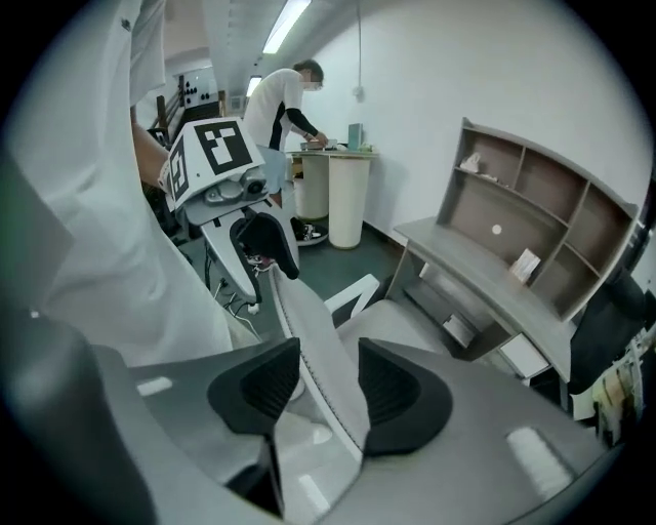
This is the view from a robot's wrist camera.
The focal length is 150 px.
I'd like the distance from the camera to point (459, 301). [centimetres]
85.2
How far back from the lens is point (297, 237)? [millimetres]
1238
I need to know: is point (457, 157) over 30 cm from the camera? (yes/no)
Yes.
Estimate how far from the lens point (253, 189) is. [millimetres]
152
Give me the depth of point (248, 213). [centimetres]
16.9
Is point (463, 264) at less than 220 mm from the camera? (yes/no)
No.
